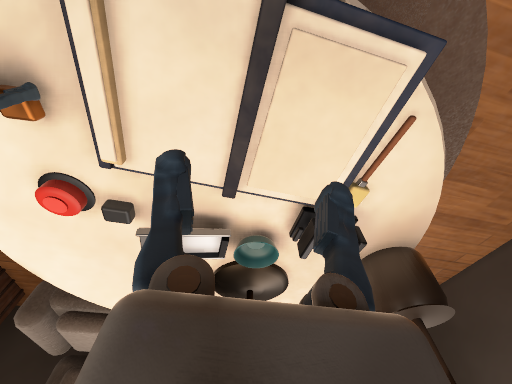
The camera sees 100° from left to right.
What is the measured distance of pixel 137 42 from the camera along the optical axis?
281 millimetres

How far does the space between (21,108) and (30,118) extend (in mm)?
16

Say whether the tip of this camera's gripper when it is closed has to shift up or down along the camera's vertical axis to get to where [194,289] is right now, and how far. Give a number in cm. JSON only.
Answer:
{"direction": "down", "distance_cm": 3.3}

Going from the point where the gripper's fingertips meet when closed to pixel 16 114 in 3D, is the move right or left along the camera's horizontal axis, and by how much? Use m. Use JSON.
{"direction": "left", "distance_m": 0.382}

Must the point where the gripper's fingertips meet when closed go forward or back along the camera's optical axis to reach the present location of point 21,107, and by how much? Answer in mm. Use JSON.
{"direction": "forward", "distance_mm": 213}

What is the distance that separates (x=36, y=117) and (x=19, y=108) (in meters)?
0.021

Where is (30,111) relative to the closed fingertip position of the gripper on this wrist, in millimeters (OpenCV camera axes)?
(-359, -122, 219)

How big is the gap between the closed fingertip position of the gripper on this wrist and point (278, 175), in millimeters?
293

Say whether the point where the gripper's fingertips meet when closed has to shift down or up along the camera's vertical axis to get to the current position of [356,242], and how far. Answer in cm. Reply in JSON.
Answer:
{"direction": "down", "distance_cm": 2.8}

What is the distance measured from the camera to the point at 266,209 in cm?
52.0

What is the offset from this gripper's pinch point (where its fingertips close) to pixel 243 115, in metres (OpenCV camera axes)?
(-0.020, -0.112, 0.209)

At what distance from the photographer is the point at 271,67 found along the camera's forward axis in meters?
0.301

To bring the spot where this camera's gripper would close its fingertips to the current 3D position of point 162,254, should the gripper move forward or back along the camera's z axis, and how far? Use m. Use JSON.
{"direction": "back", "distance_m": 0.055}

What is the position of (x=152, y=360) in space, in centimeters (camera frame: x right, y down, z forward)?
(-1.7, 2.8, 3.6)

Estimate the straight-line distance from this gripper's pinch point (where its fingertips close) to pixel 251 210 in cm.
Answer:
40.2

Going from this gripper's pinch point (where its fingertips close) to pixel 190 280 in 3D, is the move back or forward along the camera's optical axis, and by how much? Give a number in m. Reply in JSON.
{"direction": "back", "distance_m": 0.061}

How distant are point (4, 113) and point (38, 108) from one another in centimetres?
4.6

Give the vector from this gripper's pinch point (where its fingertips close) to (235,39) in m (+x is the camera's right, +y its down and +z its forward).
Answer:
(-0.028, -0.192, 0.157)

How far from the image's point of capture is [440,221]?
1667 mm

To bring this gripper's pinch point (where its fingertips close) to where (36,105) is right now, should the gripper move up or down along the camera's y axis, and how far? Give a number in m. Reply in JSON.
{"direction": "up", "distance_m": 0.134}
